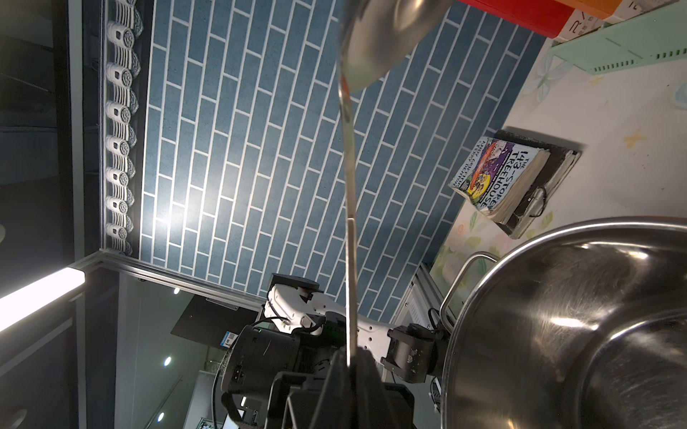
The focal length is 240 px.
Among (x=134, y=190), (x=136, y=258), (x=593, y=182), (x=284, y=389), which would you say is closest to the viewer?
(x=284, y=389)

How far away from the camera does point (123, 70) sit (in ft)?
1.868

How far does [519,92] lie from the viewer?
0.587 m

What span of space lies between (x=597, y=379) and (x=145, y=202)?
3.138 feet

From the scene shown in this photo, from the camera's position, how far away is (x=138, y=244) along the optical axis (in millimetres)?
731

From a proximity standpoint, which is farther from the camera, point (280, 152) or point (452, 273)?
point (280, 152)

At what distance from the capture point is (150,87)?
1.921 feet

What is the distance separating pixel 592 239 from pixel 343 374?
8.50 inches

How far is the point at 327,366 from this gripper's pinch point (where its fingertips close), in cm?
14.8

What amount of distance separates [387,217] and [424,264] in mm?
187

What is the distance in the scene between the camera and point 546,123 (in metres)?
0.450

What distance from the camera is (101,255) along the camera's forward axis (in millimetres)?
713

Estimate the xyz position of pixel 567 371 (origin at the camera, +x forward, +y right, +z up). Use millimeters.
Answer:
(256, 234, -148)

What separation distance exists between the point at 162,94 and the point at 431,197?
733 millimetres

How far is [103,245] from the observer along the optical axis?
2.401 feet

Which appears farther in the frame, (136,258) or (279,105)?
(136,258)

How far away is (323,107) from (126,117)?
496 mm

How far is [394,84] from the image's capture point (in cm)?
58.8

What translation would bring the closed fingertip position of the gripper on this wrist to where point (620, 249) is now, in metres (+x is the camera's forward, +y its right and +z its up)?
(0.085, 0.204, 0.032)

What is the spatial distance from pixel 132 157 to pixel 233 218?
0.289m

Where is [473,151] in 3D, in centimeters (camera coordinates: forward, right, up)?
(57.8, 30.4, 15.7)

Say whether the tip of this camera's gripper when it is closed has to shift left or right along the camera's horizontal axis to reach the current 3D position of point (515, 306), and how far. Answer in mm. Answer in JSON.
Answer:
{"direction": "right", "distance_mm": 174}

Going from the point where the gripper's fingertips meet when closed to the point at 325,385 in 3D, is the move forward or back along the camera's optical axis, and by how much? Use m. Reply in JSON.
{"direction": "back", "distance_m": 0.022}

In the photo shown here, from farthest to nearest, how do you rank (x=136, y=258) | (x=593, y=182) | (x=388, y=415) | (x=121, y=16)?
(x=136, y=258), (x=121, y=16), (x=593, y=182), (x=388, y=415)

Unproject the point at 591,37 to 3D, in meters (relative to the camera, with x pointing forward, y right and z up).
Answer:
(0.309, 0.313, 0.221)

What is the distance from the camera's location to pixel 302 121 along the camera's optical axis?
61.8 cm

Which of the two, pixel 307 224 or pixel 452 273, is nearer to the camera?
pixel 452 273
